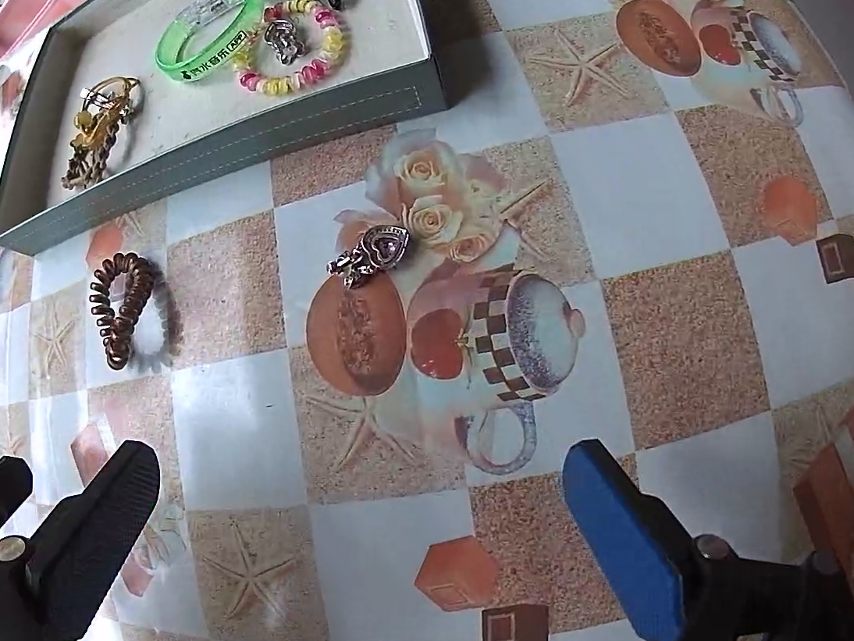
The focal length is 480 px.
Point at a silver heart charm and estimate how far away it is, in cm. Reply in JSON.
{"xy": [368, 255], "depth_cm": 19.0}
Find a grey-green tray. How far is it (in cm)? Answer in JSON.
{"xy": [216, 159], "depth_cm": 21.4}
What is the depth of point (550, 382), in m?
0.17
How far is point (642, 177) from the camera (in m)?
0.17
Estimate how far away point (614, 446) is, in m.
0.15
